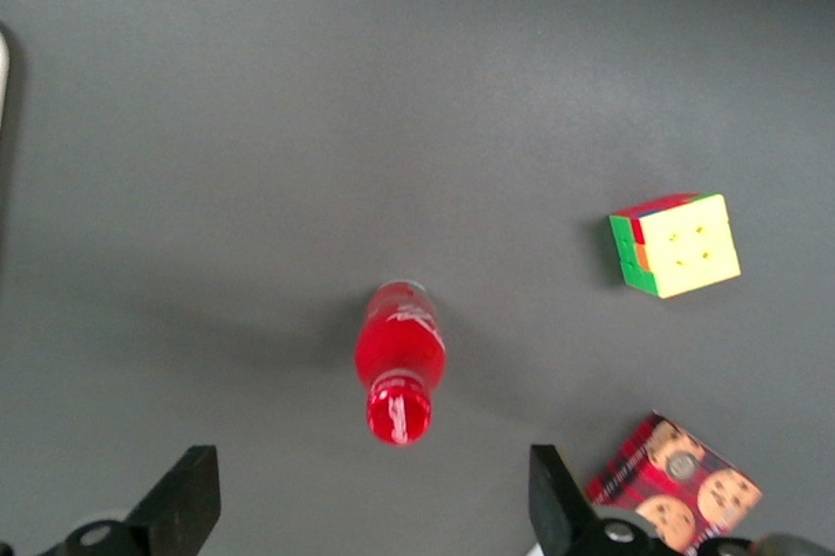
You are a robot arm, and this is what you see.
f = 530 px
1. Fingertips to the red cookie box located at [665, 475]: how far? Answer in cm. Answer in JSON.
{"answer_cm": 33.0}
2. Can you confirm the colourful puzzle cube located at [675, 242] lies to the right of the end effector? Answer in JSON.
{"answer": true}
3. fingertips to the bottle located at [400, 348], forward component along the tool axis only? Answer in cm. Answer in JSON.
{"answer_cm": 11.8}
4. which direction should the robot hand go, and how much, to face the bottle located at [400, 348] straight on
Answer in cm. Answer in JSON. Use signs: + is right and up.
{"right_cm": 0.8, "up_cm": 0.0}
5. With 12 centimetres more along my pointing direction, would I still be short of the colourful puzzle cube located at [675, 242]? Answer in JSON.
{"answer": true}
